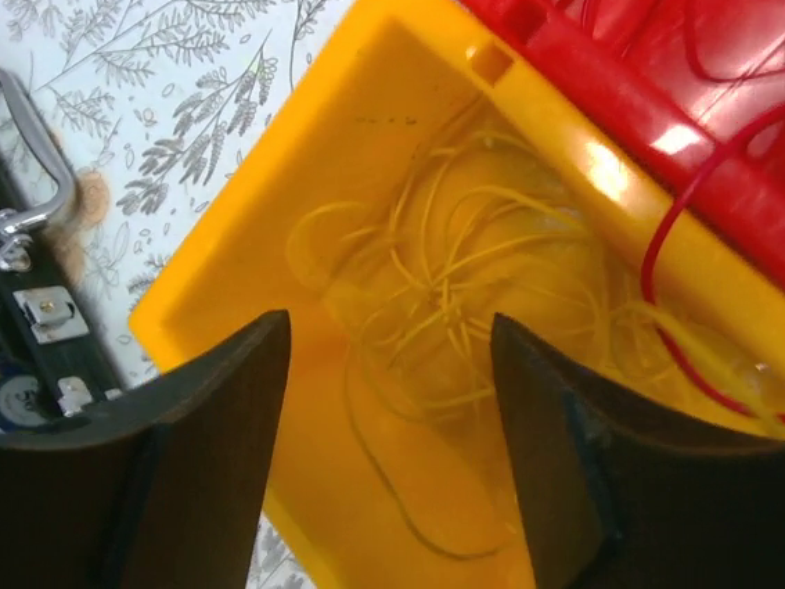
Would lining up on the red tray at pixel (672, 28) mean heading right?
Yes.

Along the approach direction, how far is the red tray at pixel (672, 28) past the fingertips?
About 0.072 meters.

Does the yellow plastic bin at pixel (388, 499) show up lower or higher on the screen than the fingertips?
Lower.

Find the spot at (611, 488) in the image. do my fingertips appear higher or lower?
Higher.

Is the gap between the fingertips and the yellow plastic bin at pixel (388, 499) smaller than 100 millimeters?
Yes.

